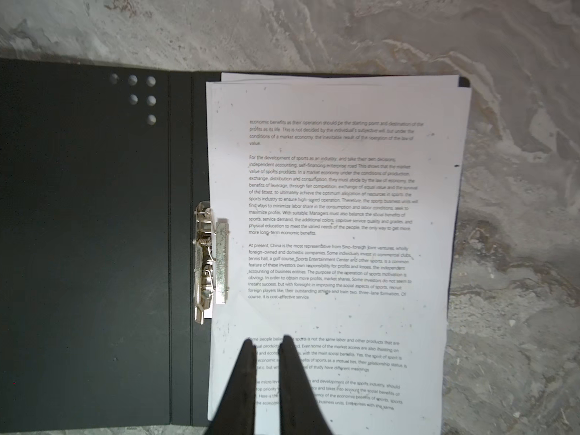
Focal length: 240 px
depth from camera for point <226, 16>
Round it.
Somewhere near 20 cm.
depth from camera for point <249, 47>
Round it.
Somewhere near 20 cm.
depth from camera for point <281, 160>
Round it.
Somewhere near 21 cm.
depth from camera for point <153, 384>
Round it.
Somewhere near 22 cm.
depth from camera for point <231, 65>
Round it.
Somewhere near 20 cm.
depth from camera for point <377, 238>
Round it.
Somewhere near 22 cm.
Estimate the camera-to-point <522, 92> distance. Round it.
Point <522, 92> sits about 23 cm away.
